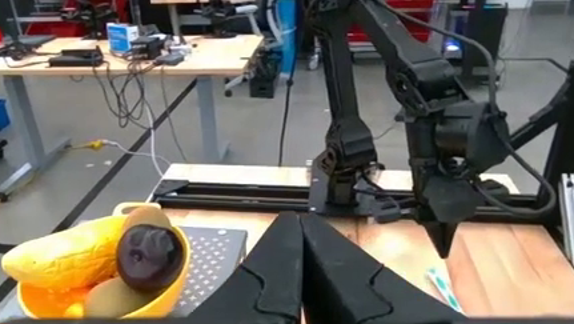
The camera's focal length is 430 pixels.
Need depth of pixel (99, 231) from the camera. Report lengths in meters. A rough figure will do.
0.41 m.

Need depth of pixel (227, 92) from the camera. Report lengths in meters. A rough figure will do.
3.94 m.

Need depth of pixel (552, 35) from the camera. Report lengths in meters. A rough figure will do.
5.22 m.

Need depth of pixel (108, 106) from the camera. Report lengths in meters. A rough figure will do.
3.66 m.

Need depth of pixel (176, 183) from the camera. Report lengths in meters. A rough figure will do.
0.91 m.

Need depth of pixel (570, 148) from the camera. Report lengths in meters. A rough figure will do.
0.73 m.

